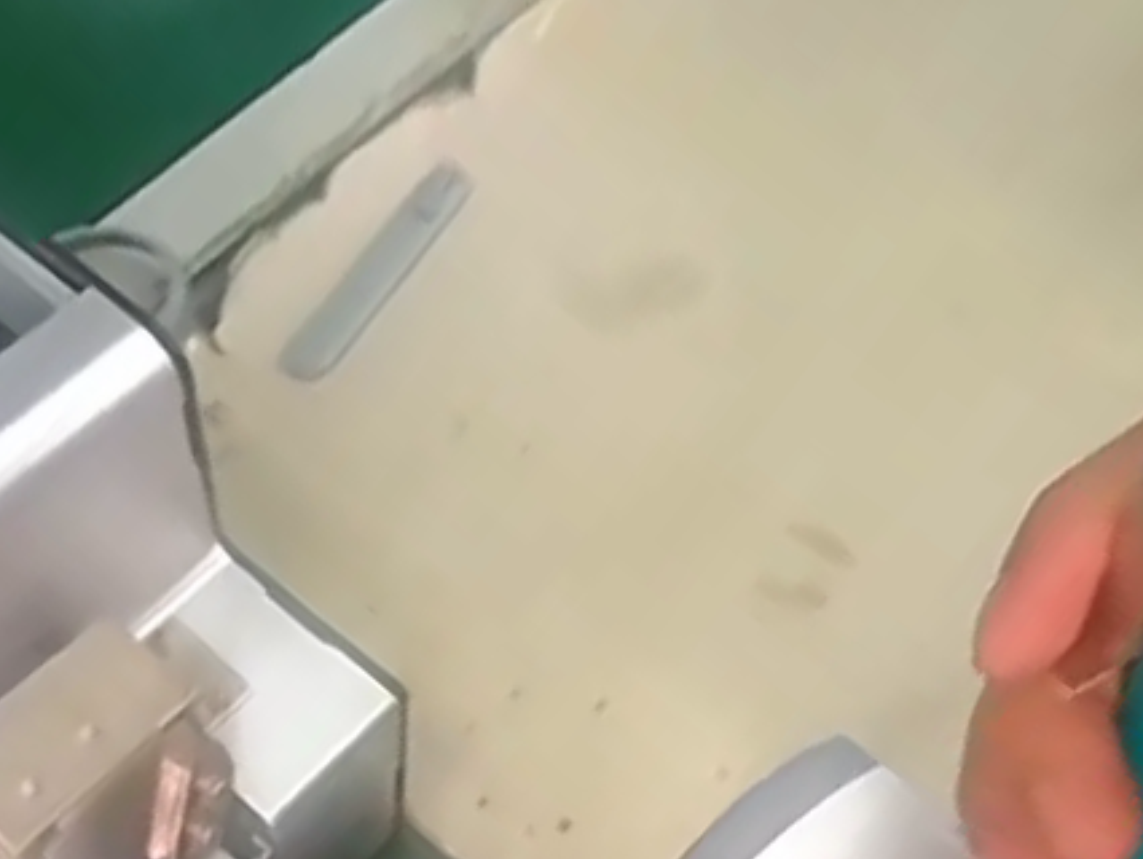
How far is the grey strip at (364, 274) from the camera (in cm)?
47.3
